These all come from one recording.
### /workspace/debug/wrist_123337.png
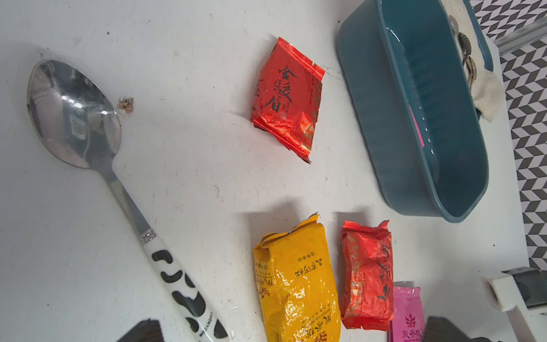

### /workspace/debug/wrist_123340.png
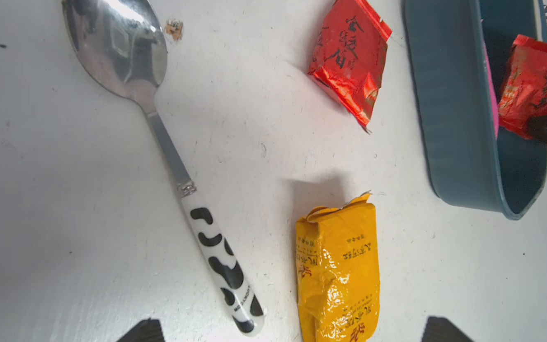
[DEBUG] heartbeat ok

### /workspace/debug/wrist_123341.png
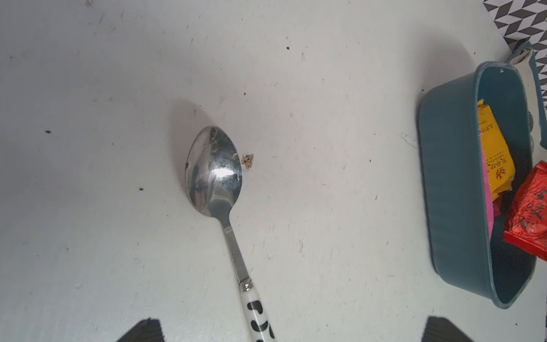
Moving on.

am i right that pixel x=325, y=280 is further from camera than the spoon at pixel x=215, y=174 Yep.
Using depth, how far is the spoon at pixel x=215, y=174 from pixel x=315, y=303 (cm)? 14
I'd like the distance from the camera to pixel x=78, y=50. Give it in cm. 13
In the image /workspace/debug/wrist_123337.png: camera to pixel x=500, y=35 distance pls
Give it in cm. 74
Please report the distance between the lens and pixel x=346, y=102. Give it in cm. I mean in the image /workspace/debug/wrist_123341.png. 26
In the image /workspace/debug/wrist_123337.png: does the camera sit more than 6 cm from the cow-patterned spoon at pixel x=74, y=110 Yep.
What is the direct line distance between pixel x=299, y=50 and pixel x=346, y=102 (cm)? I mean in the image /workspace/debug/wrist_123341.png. 7
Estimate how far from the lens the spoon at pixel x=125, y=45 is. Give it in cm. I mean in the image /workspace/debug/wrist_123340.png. 11
